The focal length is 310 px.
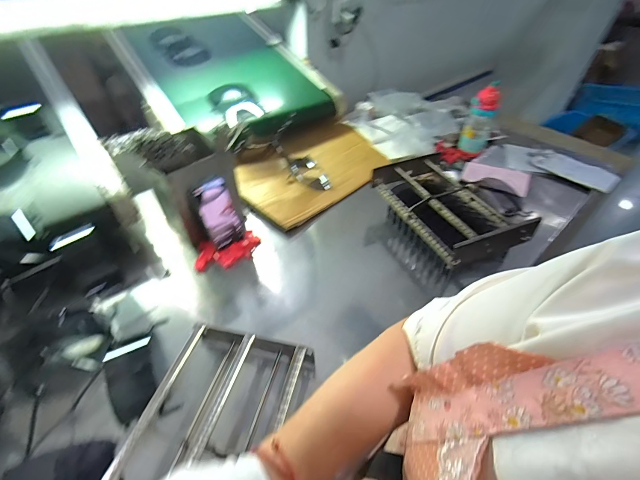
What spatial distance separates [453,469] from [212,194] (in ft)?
2.023

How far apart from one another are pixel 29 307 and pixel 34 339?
55mm

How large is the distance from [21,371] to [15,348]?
40 mm

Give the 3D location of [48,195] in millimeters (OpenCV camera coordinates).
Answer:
(-568, -93, 657)

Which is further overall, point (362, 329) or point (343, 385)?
point (362, 329)

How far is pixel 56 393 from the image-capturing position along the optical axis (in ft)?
1.655

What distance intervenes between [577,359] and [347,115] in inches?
43.78

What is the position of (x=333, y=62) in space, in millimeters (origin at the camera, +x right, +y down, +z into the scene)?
(60, -788, 1394)

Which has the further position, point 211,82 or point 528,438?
point 211,82

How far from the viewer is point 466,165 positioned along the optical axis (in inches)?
39.61

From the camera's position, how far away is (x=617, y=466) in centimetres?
15.2

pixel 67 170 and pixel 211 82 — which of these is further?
pixel 211 82

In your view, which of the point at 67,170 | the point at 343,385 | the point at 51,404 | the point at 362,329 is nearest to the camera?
the point at 343,385

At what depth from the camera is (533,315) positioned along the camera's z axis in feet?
0.694

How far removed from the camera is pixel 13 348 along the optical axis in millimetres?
514

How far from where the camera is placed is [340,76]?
1.509 m

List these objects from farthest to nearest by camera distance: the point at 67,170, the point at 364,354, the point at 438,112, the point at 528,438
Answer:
the point at 438,112, the point at 67,170, the point at 364,354, the point at 528,438

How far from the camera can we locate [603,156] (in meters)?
1.638

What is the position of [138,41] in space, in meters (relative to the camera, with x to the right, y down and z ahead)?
(-0.620, -0.679, 1.074)

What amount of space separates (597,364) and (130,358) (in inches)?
23.95

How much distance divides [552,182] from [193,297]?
3.616 ft

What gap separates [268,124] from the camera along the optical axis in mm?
924

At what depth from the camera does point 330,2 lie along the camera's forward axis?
1.111m
